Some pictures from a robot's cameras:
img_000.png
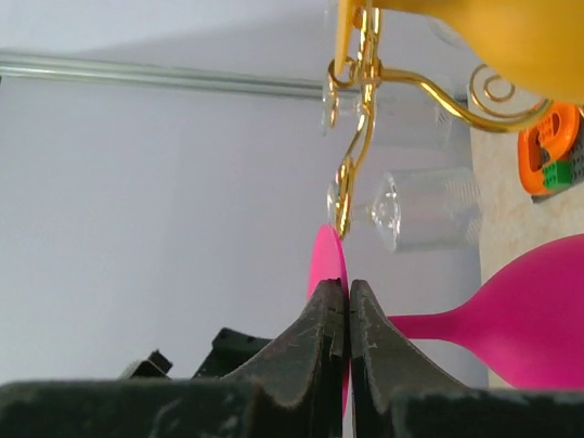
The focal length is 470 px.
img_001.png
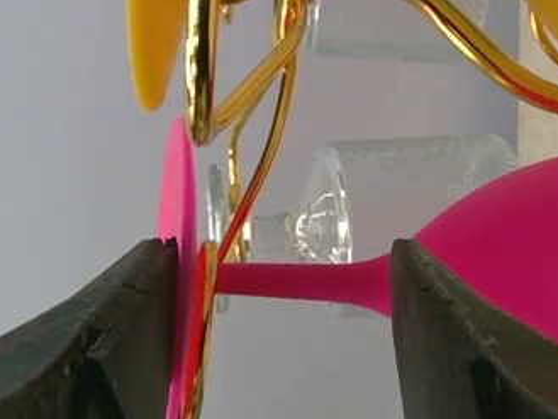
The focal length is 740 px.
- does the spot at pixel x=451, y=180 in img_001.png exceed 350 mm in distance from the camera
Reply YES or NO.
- NO
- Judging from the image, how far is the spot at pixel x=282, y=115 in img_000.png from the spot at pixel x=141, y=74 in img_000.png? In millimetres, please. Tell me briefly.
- They're about 282 mm apart.
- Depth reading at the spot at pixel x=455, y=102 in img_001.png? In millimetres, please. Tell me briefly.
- 834 mm from the camera.
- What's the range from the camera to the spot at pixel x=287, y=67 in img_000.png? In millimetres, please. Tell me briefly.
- 943 mm, roughly.
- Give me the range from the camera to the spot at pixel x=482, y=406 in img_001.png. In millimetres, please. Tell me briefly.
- Roughly 79 mm from the viewpoint.
